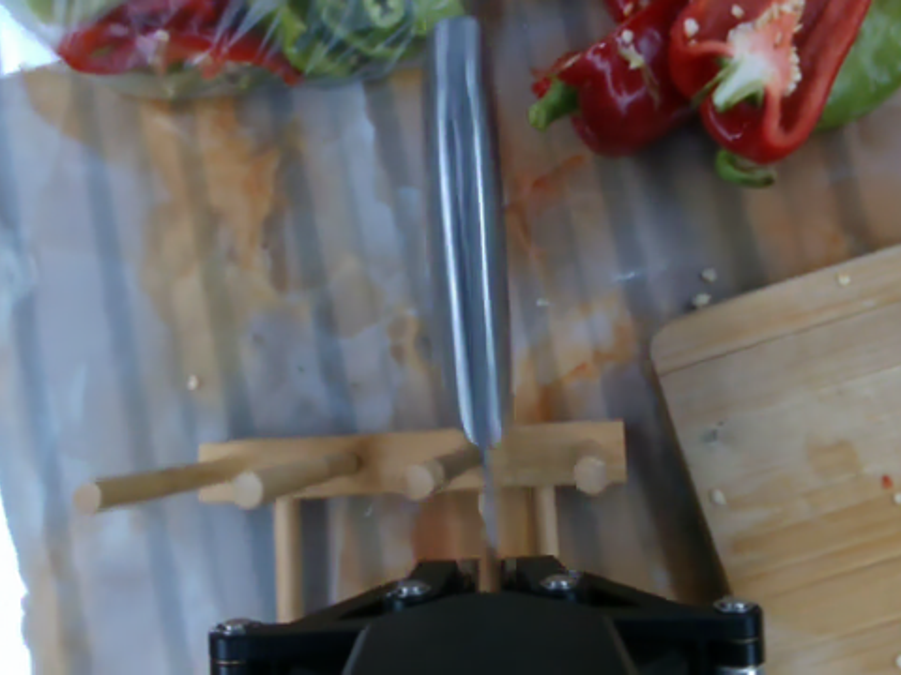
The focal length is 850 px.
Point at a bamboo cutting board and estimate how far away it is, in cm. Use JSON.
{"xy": [875, 381], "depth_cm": 28.9}
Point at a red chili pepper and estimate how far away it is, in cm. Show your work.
Pixel: (605, 85)
Edges: (597, 44), (656, 137)
Size in the image = sqrt((656 - 597)^2 + (137 - 44)^2) = 110 px
Actual size: about 3.7 cm
Depth = focal length * actual size / size in the image = 850 * 3.7 / 110 = 28.6 cm
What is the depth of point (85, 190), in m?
0.35
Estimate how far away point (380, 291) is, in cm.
33.0
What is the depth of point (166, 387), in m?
0.34
